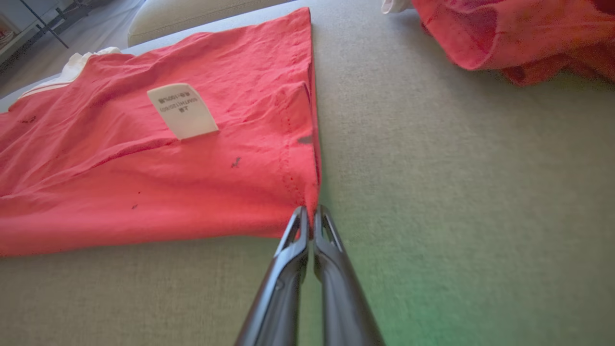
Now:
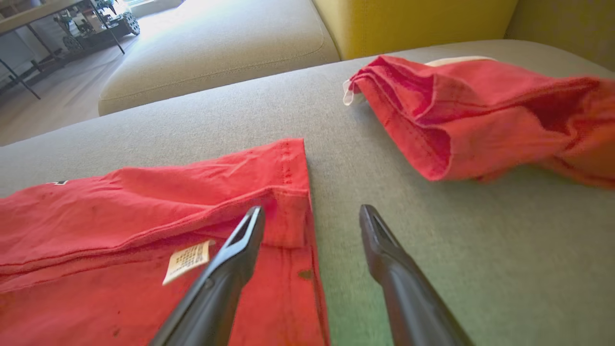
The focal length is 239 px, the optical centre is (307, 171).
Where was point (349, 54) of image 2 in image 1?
out of view
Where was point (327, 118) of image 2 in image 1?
[363, 30]
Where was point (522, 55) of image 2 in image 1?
out of view
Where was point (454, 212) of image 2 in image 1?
[491, 111]
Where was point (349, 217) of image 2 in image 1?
[381, 115]
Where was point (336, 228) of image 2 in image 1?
[368, 124]
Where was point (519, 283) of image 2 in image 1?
[551, 172]
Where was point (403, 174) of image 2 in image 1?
[441, 78]
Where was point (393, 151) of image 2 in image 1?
[431, 58]
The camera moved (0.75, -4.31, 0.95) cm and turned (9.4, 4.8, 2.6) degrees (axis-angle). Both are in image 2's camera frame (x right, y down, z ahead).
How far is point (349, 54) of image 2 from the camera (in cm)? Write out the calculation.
In image 1: out of view, so can't triangulate
Depth by eye: about 47.3 cm
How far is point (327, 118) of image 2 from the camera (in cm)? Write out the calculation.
In image 1: (363, 30)
Lens distortion: small
Corrected for the turn = (363, 30) rotated by (-9.4, -4.8, -2.6) degrees = (334, 78)
Shift in y = 78 - 118 = -40 px
Pixels from centre = 78 - 171 = -93 px
Depth = (focal length * move down - pixels from centre * move ahead) / shift = (239 * (-4.31) - (-93) * 0.95) / (-40) = (-1030.09 - (-88.35)) / (-40) = -941.74 / (-40) = 23.5 cm
